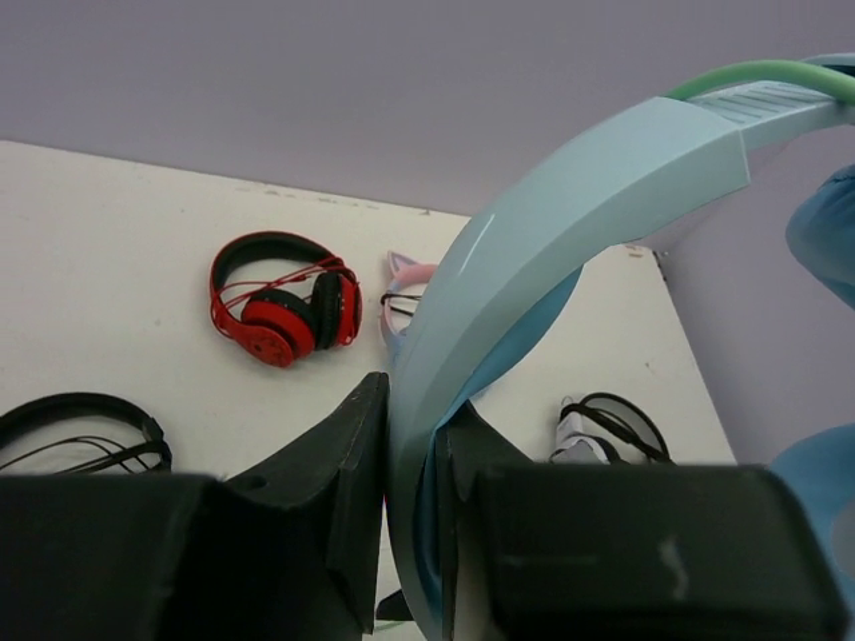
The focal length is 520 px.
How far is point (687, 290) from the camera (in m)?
0.927
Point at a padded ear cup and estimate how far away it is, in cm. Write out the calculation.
Location: (277, 310)
Endpoints: (251, 297), (314, 337)
Apparent size = √((314 − 251)² + (337 − 297)²) = 75 px
Physical size ≈ 7.8 cm
Distance = focal length × physical size ÷ apparent size = 520 × 7.8 ÷ 75 = 54.1 cm
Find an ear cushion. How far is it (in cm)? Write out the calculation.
Location: (327, 283)
Endpoints: (326, 273), (326, 349)
Apparent size = 349 − 273 = 76 px
Physical size ≈ 8.5 cm
Distance = focal length × physical size ÷ apparent size = 520 × 8.5 ÷ 76 = 58.2 cm
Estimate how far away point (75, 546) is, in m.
0.031
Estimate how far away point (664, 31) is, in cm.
60.9
